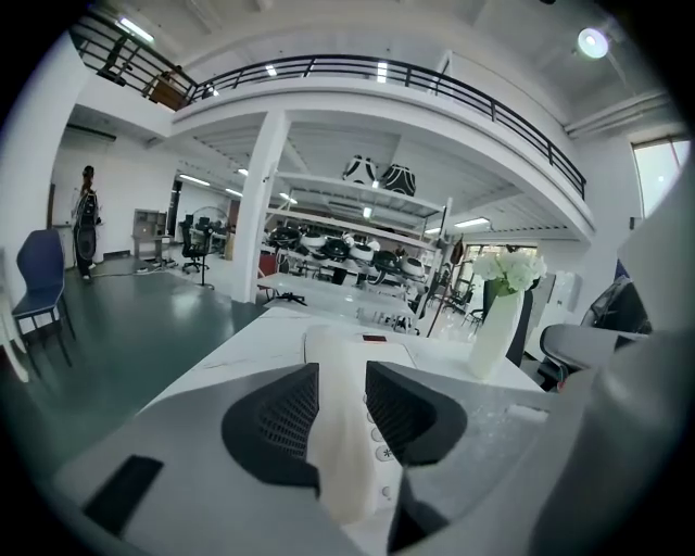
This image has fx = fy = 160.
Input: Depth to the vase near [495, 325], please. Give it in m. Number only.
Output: 0.25
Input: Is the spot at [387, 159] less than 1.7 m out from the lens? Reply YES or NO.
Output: NO
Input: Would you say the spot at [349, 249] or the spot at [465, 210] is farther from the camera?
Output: spot at [465, 210]
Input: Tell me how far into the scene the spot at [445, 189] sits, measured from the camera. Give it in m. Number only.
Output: 2.66
